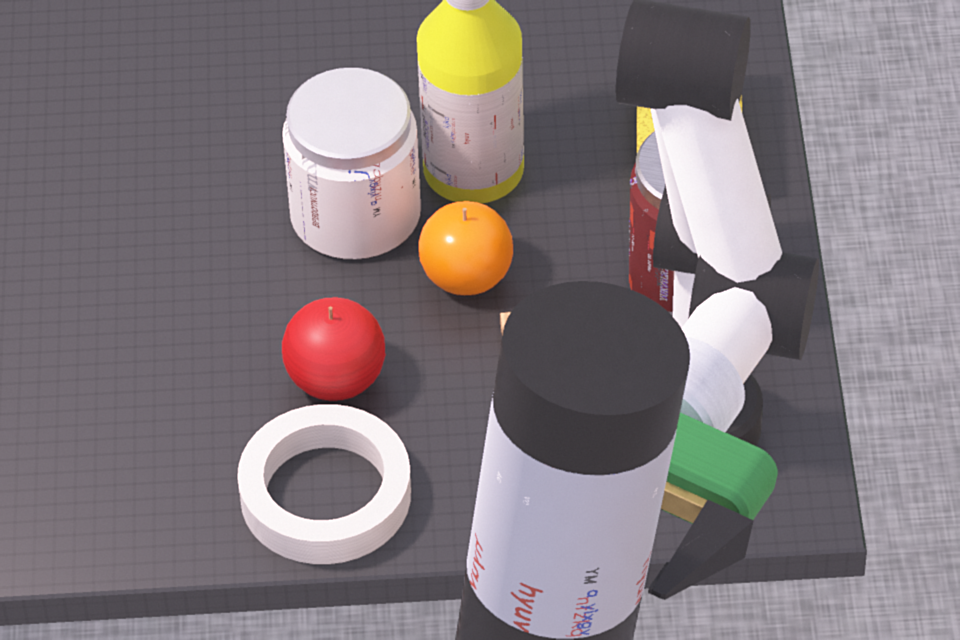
depth check: pixel (712, 313) vs the jar at (352, 163), which is farther
the jar at (352, 163)

Find the distance between pixel (409, 202) and the camera. Use m.
2.4 m

What's the distance to pixel (487, 272) from the camera position? Use m.
2.4 m

Could you tell me how far apart pixel (409, 202) and pixel (712, 313) really are? Use m.
0.5 m

Work out how far pixel (359, 251) is from the camera's viewpoint. Use m.
2.4 m

Pixel (318, 251) is how far from the camera? Use m.
2.4 m

Does pixel (293, 105) fall at a range of less than 2 m from the camera?
no

From this vantage point, how far off is pixel (320, 614)? Use m.
3.4 m

